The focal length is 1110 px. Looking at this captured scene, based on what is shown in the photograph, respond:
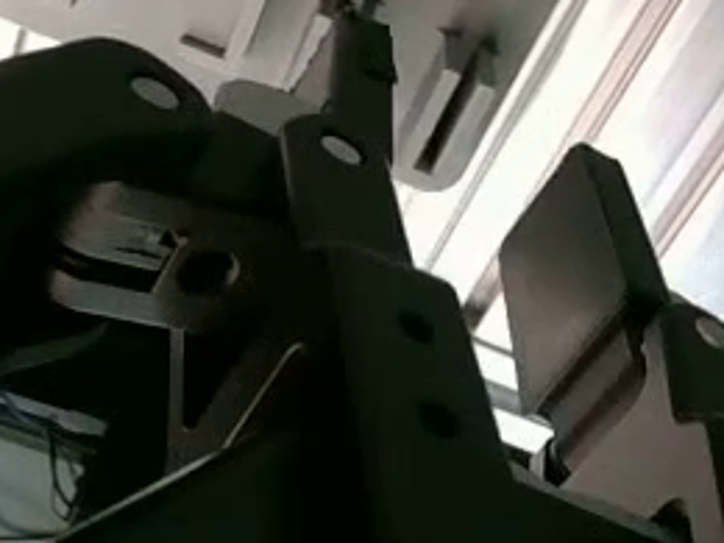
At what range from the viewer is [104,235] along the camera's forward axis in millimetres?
107

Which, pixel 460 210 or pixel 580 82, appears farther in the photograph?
pixel 460 210

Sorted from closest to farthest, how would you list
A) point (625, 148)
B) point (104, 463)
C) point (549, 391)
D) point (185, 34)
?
point (549, 391)
point (185, 34)
point (625, 148)
point (104, 463)

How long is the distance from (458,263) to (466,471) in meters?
0.274

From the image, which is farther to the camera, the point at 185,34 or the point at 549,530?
the point at 185,34

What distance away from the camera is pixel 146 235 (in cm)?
10.8

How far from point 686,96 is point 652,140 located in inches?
0.66

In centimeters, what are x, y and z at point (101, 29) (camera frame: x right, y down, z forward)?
(-7.4, -6.9, 31.3)

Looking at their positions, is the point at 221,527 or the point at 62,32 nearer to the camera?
the point at 221,527

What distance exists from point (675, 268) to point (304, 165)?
259 millimetres

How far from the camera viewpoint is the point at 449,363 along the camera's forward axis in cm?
9.2

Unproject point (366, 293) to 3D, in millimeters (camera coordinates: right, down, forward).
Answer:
(0, 2, 95)

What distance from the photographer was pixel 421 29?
30.5cm

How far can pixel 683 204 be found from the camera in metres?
0.337

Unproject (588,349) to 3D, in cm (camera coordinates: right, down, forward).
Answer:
(2.7, 0.9, 13.1)

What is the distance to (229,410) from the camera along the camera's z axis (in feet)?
0.348

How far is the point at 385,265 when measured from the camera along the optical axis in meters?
0.099

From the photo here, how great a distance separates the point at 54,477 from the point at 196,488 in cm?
134.4

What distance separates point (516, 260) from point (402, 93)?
6.52 inches

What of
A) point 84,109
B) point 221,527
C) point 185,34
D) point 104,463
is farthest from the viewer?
point 104,463

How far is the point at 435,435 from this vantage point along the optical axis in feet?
0.280

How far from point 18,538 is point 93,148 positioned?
148.1cm

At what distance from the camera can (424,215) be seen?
346 millimetres
